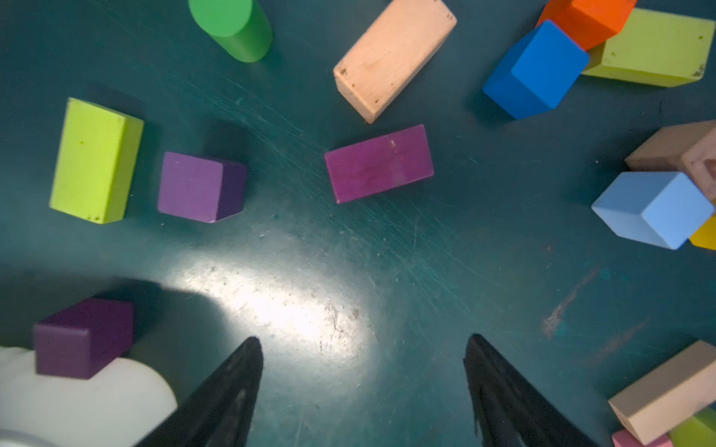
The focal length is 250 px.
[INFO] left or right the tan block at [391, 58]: right
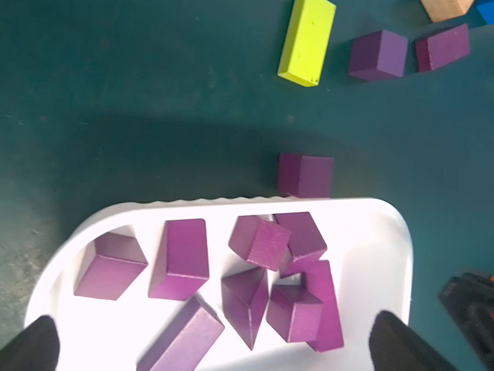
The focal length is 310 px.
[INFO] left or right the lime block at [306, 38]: right
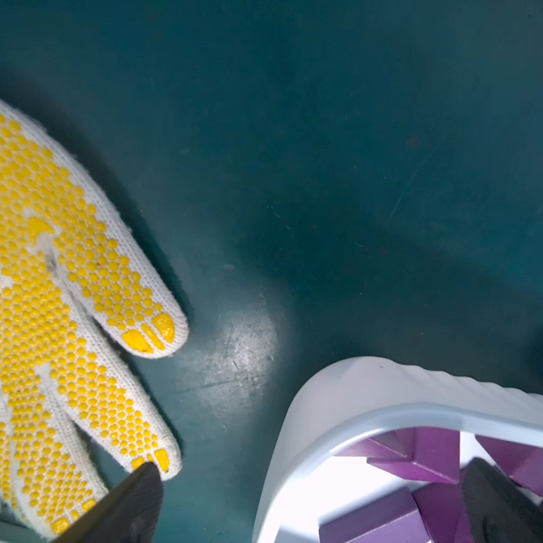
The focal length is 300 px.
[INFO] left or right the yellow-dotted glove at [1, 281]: left
